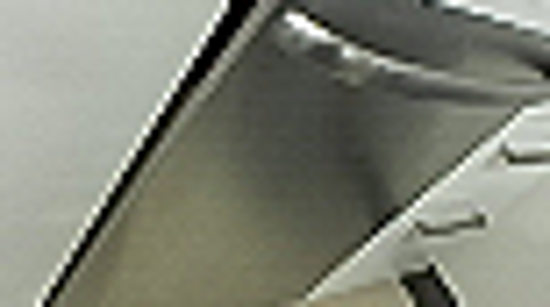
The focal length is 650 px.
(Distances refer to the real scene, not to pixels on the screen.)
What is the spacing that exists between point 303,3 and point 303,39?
0.030m

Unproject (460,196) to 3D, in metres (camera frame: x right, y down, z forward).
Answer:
(0.346, 0.080, 1.193)

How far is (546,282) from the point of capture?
4.502ft

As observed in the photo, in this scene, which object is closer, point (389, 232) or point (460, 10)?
point (460, 10)

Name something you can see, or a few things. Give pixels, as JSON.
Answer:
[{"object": "dishwasher", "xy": [282, 167]}]

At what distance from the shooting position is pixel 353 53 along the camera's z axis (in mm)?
540

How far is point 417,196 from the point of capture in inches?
42.73

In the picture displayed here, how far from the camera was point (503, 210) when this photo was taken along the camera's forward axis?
1.432m

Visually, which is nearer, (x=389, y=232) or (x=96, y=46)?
(x=96, y=46)

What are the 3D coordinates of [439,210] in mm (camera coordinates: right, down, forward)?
(311, 109, 1213)

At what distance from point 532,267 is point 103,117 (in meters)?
1.129

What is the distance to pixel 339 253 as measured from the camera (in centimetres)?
115.9

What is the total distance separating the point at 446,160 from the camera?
1.000 meters

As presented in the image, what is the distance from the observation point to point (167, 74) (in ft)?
1.793

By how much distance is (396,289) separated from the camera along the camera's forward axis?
172.3 cm

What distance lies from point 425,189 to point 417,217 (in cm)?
13.1

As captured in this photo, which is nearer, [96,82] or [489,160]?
[96,82]

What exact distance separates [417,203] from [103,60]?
730mm
